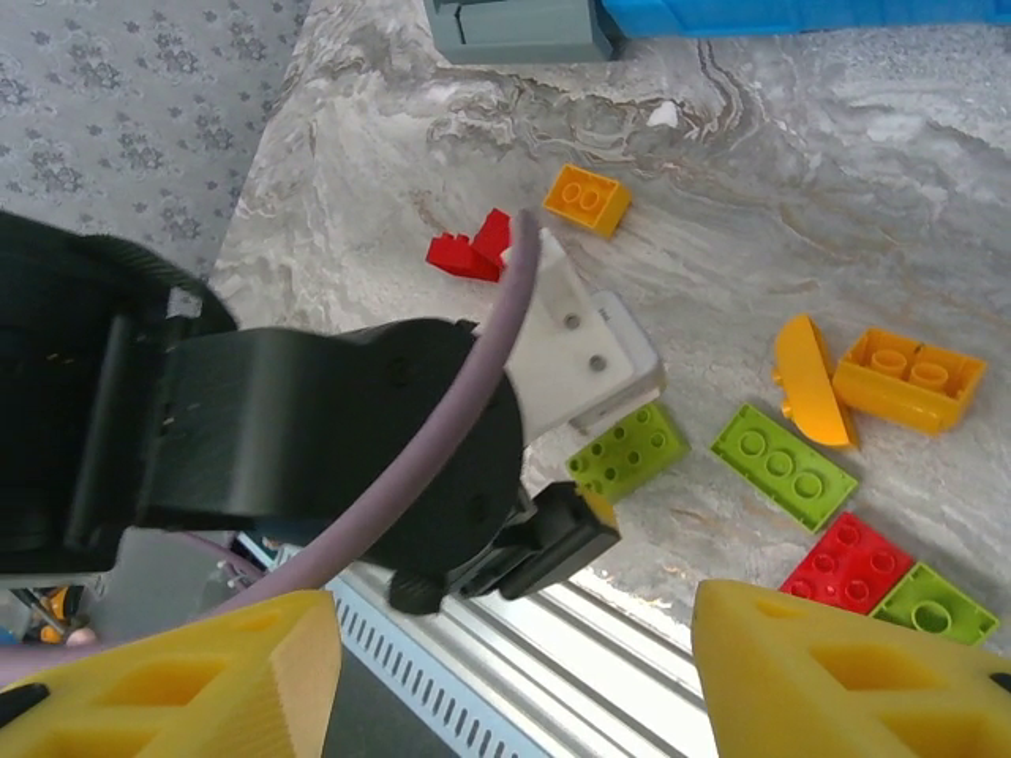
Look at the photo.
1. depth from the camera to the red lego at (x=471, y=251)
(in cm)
About 42.6 centimeters.
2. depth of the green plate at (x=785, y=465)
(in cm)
About 29.8 centimeters.
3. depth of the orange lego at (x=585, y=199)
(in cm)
About 38.8 centimeters.
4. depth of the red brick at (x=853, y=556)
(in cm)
About 26.4 centimeters.
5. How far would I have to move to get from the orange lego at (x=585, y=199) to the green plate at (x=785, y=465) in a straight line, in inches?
Around 7.8 inches, point to point.
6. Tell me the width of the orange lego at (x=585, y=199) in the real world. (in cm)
The orange lego at (x=585, y=199): about 3.3 centimeters.
